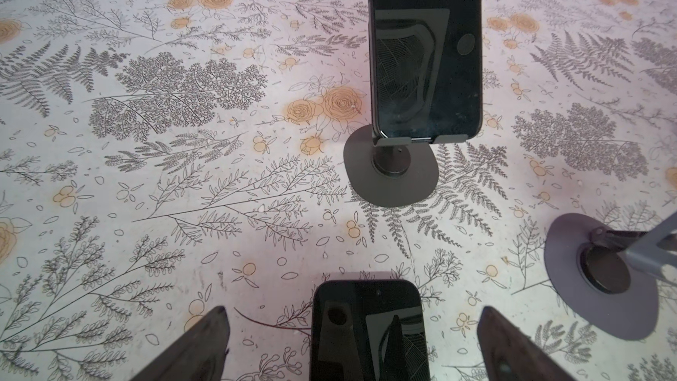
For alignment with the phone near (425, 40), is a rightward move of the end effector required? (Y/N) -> Y.
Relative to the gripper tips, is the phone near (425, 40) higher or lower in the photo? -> Higher.
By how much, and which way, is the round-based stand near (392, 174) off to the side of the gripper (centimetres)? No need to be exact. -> Right: 3cm.
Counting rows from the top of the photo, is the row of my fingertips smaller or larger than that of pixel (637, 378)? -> Smaller.
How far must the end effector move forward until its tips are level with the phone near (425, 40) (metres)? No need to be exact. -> 0.11m.
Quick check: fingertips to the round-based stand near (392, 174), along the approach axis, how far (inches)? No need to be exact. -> 5in.
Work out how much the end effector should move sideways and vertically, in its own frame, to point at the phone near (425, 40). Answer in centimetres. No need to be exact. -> Right: 4cm and up: 8cm.
